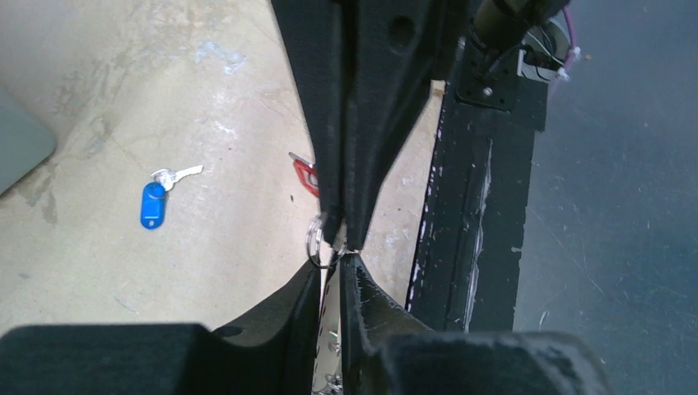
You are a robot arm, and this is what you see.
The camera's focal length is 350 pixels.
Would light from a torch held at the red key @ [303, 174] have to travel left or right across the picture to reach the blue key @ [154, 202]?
left
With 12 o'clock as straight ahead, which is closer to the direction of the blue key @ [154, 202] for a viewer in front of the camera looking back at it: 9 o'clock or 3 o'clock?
3 o'clock
